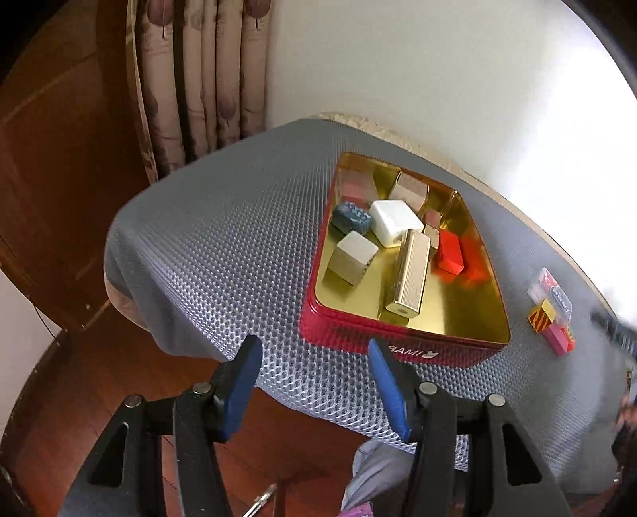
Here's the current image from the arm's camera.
Quick sanity check: the spot at [376, 428] more than 8 centimetres out from the camera? -> yes
Estimate depth: the spot at [444, 455]. I need it in cm. Round it. -> 4 centimetres
How far from the camera would you say the spot at [344, 469] is in cm? Round it. -> 54 centimetres
What's the z-distance of the spot at [233, 246] from the camera in cm? Round it. -> 24 centimetres
Camera-wise, the spot at [404, 405] or the spot at [369, 475], which is closer? -> the spot at [404, 405]
Please determine how far apart the spot at [233, 246] and the spot at [444, 455] are. I need it in cm. Round it. -> 24 centimetres
